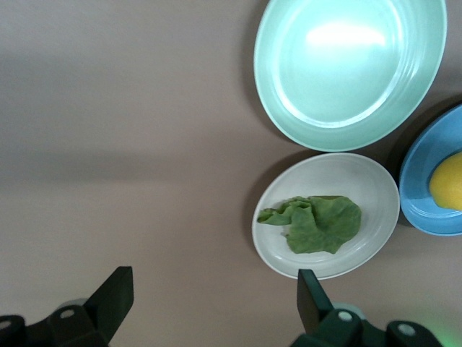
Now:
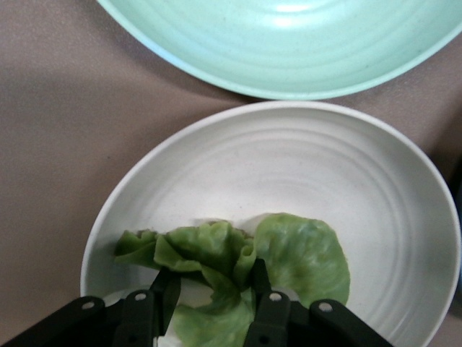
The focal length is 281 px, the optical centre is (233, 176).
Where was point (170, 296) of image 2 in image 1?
on the gripper
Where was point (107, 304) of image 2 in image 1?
on the gripper
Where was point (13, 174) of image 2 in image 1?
[236, 186]
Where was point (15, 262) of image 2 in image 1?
[235, 219]
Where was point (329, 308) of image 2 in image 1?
on the gripper
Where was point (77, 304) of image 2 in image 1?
on the gripper
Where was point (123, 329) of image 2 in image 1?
on the gripper
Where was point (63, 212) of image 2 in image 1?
[253, 198]
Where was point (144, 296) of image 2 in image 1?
on the gripper
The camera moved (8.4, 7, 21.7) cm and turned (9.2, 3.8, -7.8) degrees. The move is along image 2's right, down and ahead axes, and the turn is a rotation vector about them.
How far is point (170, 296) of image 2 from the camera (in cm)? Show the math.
Match in image 1: it moves with the camera, so can't triangulate
Depth ≈ 13.8 cm
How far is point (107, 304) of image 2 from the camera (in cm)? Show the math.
Match in image 1: it moves with the camera, so can't triangulate
Depth ≈ 14.1 cm
